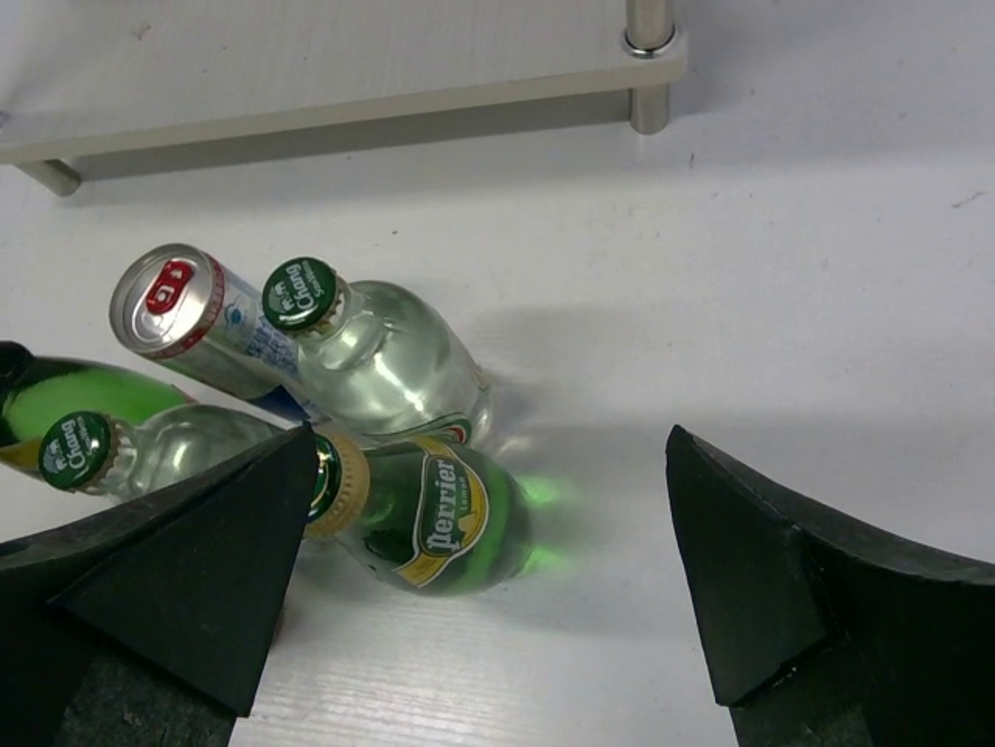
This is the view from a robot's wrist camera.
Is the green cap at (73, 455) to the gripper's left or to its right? left
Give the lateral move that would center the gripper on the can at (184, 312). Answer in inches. 5.2 inches to the left
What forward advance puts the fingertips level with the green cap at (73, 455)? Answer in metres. 0.024 metres
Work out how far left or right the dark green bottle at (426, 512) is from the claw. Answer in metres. 0.023 metres to the left
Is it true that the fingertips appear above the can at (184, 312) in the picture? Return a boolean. false
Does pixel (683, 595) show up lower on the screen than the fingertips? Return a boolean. true
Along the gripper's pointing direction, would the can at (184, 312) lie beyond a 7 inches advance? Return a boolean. false
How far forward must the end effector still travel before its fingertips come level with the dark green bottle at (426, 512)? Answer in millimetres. 12 millimetres
